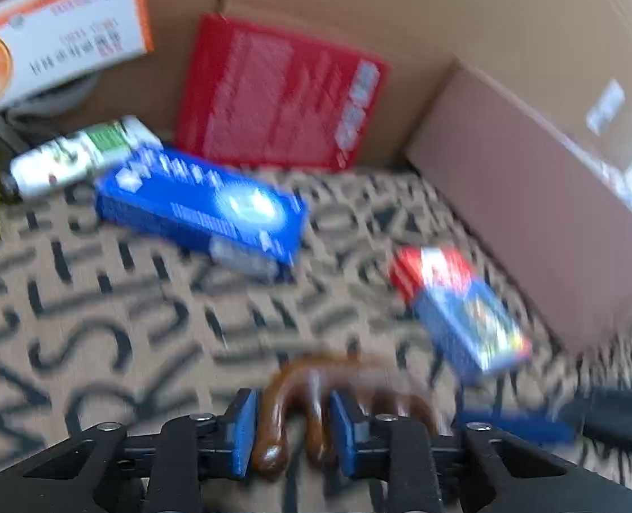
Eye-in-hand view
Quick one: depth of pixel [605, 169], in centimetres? Around 47.6 centimeters.
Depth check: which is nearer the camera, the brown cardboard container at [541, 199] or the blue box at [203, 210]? The blue box.
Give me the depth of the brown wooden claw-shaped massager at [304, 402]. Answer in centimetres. Around 15.2 centimeters.
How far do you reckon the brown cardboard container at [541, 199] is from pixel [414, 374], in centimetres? Around 19.0 centimeters.
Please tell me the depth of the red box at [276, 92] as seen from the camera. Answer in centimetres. Around 25.8 centimeters.
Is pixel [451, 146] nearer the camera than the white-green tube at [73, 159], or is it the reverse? The white-green tube at [73, 159].
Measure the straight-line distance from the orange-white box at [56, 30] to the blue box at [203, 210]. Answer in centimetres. Around 14.5 centimeters.
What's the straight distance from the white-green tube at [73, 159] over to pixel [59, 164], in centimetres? Around 1.0 centimeters.
